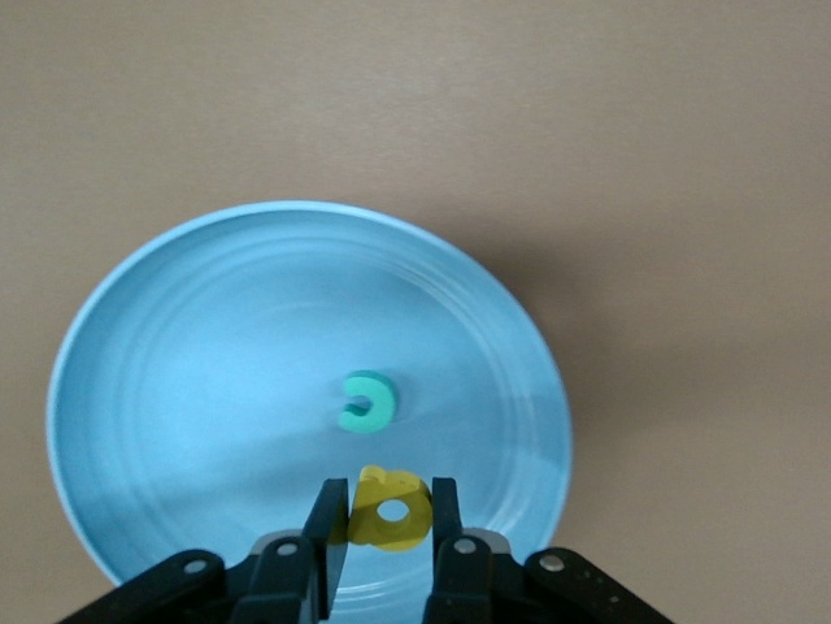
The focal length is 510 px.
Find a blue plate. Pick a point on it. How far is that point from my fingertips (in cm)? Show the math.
Where the fingertips would meet: pixel (388, 508), depth ≈ 16.4 cm
Blue plate: pixel (198, 399), depth ≈ 20.5 cm
Forward = object depth - fingertip depth = 20.5 - 16.4 = 4.1 cm
Right of the fingertips ≈ -8.0 cm
Down from the fingertips ≈ -2.9 cm
Total distance = √(forward² + right² + down²) = √(4.1² + (-8.0)² + (-2.9)²) = 9.4 cm
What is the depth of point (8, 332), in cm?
20.1
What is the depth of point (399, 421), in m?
0.208
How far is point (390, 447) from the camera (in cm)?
21.1
